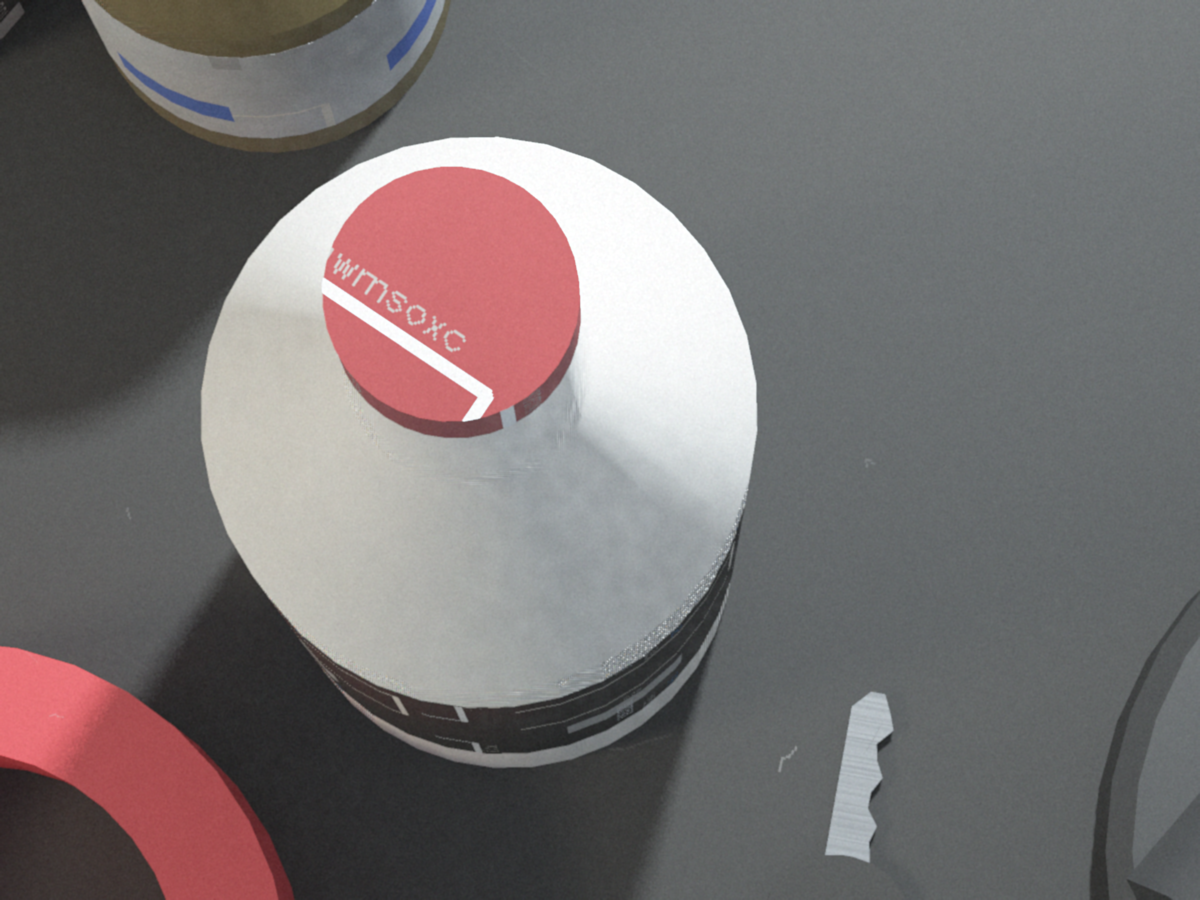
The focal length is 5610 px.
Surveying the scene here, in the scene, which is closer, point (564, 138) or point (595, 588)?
point (595, 588)

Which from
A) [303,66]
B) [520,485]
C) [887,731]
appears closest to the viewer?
[520,485]

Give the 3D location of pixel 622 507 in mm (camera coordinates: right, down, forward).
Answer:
(3, 8, 734)

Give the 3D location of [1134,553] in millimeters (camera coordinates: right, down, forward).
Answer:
(90, 18, 949)

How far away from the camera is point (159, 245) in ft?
3.136

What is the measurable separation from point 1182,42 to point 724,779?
14.8 cm

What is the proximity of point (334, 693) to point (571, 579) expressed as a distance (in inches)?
8.39

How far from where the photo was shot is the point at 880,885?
93.9 centimetres

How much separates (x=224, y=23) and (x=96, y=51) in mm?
112

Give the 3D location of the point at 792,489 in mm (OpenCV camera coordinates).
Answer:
(33, 7, 950)

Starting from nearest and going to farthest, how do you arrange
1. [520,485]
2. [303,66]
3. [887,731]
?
[520,485], [303,66], [887,731]

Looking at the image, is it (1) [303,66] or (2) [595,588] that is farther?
(1) [303,66]

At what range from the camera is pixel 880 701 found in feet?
3.094

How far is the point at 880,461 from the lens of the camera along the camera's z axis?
951mm

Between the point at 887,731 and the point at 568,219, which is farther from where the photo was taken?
the point at 887,731

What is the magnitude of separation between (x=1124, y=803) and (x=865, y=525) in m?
0.072

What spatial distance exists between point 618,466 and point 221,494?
6.3 cm

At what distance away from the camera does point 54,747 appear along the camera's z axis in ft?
2.946

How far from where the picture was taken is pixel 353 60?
0.899m

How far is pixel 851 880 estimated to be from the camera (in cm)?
93.9

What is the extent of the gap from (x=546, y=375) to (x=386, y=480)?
0.236 feet

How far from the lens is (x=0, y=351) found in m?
0.954

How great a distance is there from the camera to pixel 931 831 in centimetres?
94.4
